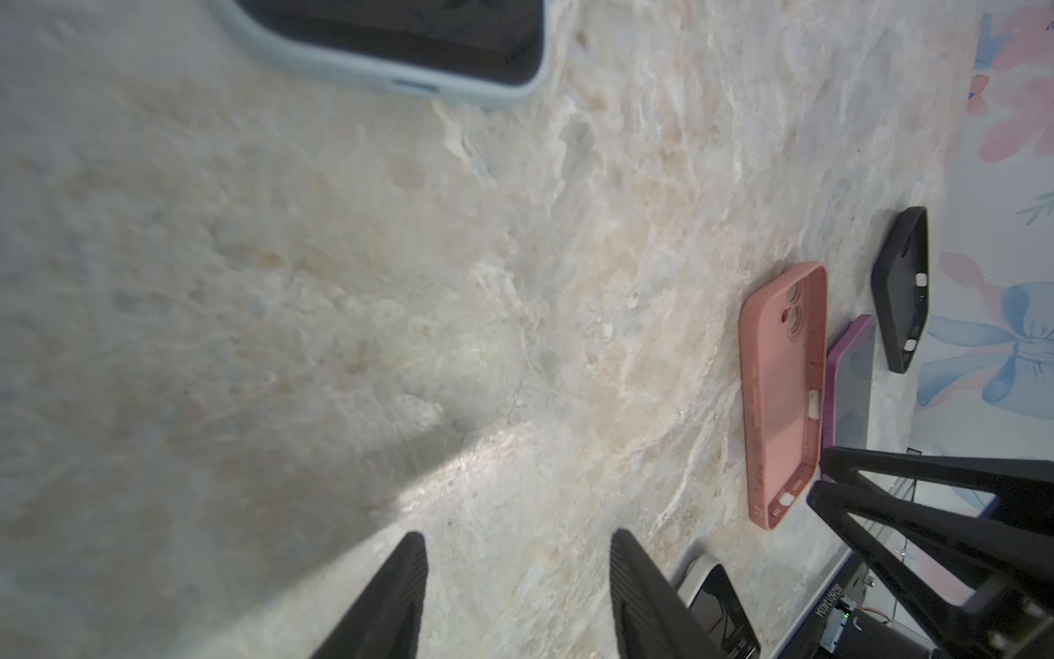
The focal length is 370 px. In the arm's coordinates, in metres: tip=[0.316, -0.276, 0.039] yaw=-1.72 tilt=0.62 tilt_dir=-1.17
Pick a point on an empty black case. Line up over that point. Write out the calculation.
Empty black case: at (903, 291)
Going straight down, the gripper lands at: (468, 496)
Gap right in the image ≈ 0.401 m
Gap up in the image ≈ 0.051 m
Image right, in the arm's axes = (cos(yaw), sin(yaw)) = (cos(-1.72), sin(-1.72)) = (-0.149, -0.989)
Image up, in the arm's axes = (-sin(yaw), cos(yaw)) = (0.989, -0.149)
Move = gap right · image right + gap up · image up = 0.401 · (-0.149, -0.989) + 0.051 · (0.989, -0.149) = (-0.009, -0.404) m
Target = tip + move = (0.316, -0.276) + (-0.009, -0.404) = (0.307, -0.680) m
Length of the move = √((-0.009)² + (-0.404)²) = 0.404 m
Already lined up (within 0.02 m)? 0.404 ≥ 0.02, so no
